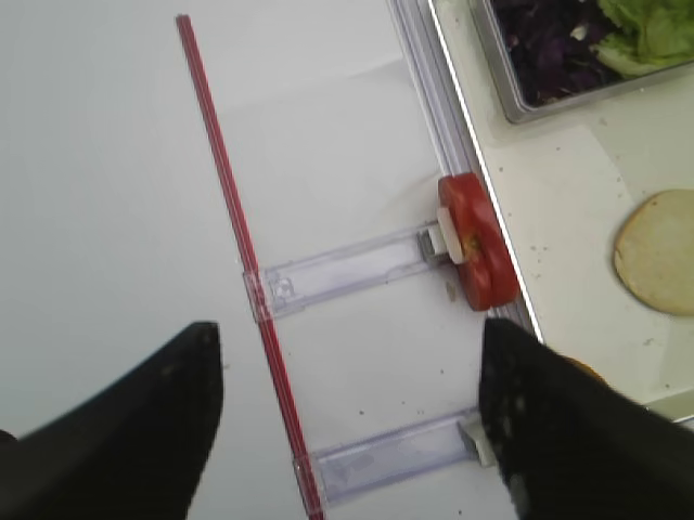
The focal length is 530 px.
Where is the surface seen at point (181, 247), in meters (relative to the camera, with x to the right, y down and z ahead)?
(-0.125, 0.010, 0.400)

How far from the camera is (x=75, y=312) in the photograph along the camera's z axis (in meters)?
0.398

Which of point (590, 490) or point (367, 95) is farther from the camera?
point (367, 95)

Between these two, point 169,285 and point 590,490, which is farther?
point 169,285

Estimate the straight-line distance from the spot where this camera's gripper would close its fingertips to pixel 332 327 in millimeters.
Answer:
274

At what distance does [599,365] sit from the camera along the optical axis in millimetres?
382

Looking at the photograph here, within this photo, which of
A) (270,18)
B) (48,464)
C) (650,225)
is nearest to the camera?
(48,464)

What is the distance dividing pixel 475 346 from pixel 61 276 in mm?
312

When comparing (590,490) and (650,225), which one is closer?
(590,490)

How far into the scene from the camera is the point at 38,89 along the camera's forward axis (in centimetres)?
41.4

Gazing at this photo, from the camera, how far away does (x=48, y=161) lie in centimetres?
40.8

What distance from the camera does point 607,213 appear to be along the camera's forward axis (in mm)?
391

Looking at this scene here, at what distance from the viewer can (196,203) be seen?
1.322 ft

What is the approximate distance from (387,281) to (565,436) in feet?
1.036

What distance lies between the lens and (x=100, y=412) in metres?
0.079

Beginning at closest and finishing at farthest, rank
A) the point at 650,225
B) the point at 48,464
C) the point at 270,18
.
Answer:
the point at 48,464 < the point at 650,225 < the point at 270,18

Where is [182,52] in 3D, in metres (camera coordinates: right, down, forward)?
(-0.128, -0.141, 0.414)

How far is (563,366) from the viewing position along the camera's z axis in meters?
0.093

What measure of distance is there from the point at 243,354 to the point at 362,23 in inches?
10.53

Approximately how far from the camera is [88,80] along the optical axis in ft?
1.356

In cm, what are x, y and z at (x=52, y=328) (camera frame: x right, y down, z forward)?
(-21.9, 7.0, 39.7)

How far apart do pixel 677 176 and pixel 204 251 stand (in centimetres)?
35.3

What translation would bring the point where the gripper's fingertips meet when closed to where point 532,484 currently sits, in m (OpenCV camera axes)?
(0.031, 0.015, -0.030)

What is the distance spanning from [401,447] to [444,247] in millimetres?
150

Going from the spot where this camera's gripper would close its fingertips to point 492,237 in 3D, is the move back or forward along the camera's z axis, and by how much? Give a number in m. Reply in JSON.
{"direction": "forward", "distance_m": 0.208}

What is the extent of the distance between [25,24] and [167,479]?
44.8 centimetres

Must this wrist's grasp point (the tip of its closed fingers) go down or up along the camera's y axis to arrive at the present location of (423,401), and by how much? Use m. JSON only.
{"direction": "down", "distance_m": 0.093}
